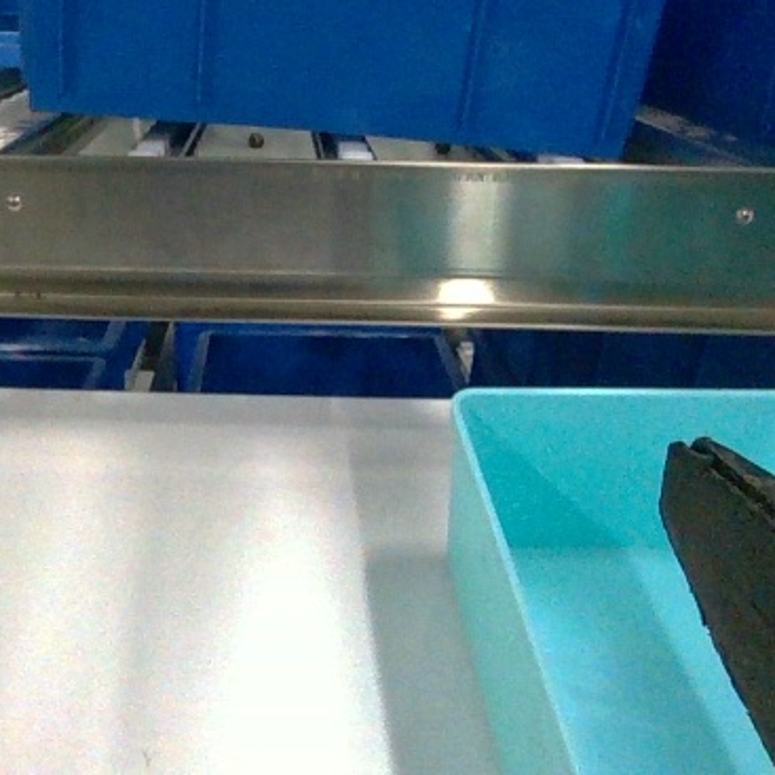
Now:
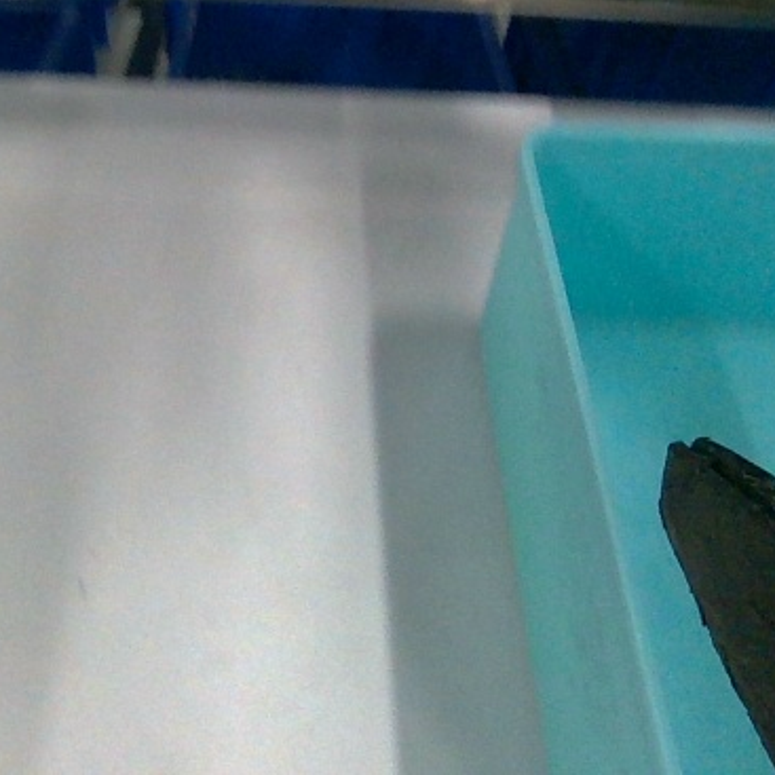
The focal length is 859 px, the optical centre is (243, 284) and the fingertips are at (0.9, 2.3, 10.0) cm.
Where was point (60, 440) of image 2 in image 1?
[119, 645]
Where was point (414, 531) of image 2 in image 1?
[410, 708]
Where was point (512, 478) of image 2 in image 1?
[481, 656]
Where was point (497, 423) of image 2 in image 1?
[467, 622]
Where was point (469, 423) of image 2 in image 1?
[447, 627]
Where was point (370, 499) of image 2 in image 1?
[372, 685]
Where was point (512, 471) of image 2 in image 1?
[480, 650]
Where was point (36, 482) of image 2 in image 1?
[102, 676]
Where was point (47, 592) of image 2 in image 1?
[118, 762]
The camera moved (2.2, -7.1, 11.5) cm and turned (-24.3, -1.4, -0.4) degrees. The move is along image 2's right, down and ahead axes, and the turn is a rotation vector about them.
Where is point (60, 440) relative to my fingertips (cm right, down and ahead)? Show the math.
Match in image 1: (119, 645)
Lens distortion: small
Corrected for the turn = (119, 645) rotated by (24.3, 1.4, 0.4) degrees = (148, 260)
Parallax in y = 260 - 440 = -180 px
Pixels from centre = 260 - 284 = -24 px
Depth = (focal length * move down - pixels from centre * move ahead) / parallax = (859 * (-7.1) - (-24) * 11.5) / (-180) = (-6098.9 - (-276)) / (-180) = -5822.9 / (-180) = 32.3 cm
Right of the camera = (x - centre x) * depth / focal length = (60 - 243) * 32.3 / 859 = -6.9 cm
Down from the camera = (y - centre y) * depth / focal length = (440 - 284) * 32.3 / 859 = 5.9 cm
Offset = (right, down, depth) - fingertips = (-6.9, 5.9, 32.3) - (0.9, 2.3, 10.0) = (-7.8, 3.6, 22.3) cm
If I closed now, would that point be between the fingertips? no
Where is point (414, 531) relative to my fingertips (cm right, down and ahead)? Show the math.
Match in image 1: (410, 708)
Lens distortion: small
Corrected for the turn = (410, 708) rotated by (24.3, 1.4, 0.4) degrees = (412, 316)
Parallax in y = 316 - 531 = -215 px
Pixels from centre = 316 - 284 = 32 px
Depth = (focal length * move down - pixels from centre * move ahead) / parallax = (859 * (-7.1) - 32 * 11.5) / (-215) = (-6098.9 - 368) / (-215) = -6466.9 / (-215) = 30.1 cm
Right of the camera = (x - centre x) * depth / focal length = (414 - 243) * 30.1 / 859 = 6.0 cm
Down from the camera = (y - centre y) * depth / focal length = (531 - 284) * 30.1 / 859 = 8.7 cm
Offset = (right, down, depth) - fingertips = (6.0, 8.7, 30.1) - (0.9, 2.3, 10.0) = (5.1, 6.4, 20.1) cm
If I closed now, would that point be between the fingertips? no
